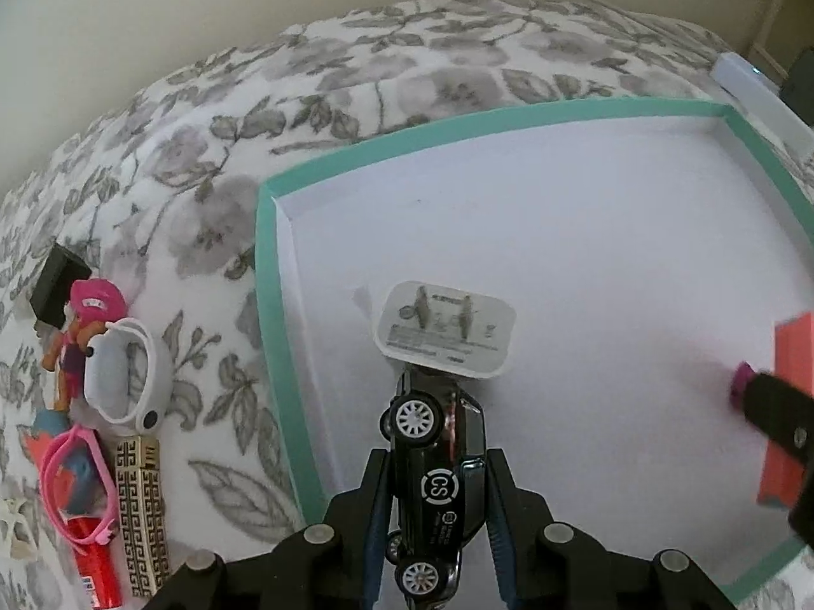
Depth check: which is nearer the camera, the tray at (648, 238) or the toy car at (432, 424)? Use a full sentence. Between the tray at (648, 238) and the toy car at (432, 424), the one more in the foreground is the toy car.
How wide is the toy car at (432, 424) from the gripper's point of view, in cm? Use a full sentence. The estimated width of the toy car at (432, 424) is 2.5 cm.
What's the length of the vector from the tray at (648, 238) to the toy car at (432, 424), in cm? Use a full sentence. The distance separating the tray at (648, 238) and the toy car at (432, 424) is roughly 14.2 cm.
